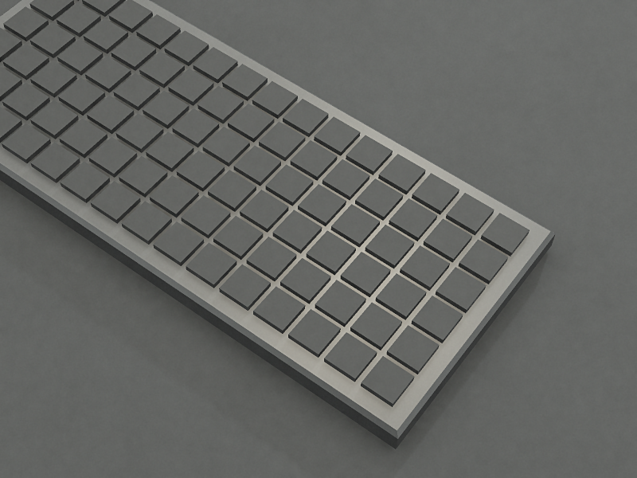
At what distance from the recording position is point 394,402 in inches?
18.39

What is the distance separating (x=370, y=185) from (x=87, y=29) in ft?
0.573

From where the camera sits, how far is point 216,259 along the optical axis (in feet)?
1.652

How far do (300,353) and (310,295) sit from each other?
0.028m

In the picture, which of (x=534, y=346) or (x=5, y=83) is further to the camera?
(x=5, y=83)

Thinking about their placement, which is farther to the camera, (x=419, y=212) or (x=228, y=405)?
(x=419, y=212)

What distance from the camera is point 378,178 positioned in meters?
0.537

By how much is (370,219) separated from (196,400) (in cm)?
11.4

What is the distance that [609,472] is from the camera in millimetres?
470

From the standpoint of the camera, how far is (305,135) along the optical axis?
0.550 meters

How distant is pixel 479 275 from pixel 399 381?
6.6 cm

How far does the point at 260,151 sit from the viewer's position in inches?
21.25

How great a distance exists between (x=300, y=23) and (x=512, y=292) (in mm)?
200

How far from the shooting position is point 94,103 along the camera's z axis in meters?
0.556

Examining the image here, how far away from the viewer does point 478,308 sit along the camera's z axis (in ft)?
1.630

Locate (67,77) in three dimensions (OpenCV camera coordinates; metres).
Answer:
(-0.125, -0.080, 0.563)

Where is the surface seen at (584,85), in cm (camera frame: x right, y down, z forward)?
(13.9, -8.0, 59.5)

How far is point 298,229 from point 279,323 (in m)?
0.050

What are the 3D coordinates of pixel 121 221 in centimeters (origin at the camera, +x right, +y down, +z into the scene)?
(-9.0, -0.8, 51.7)

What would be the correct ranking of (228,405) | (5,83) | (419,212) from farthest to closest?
(5,83) > (419,212) > (228,405)

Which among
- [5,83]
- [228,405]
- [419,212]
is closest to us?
[228,405]

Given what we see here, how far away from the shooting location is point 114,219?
0.515 m
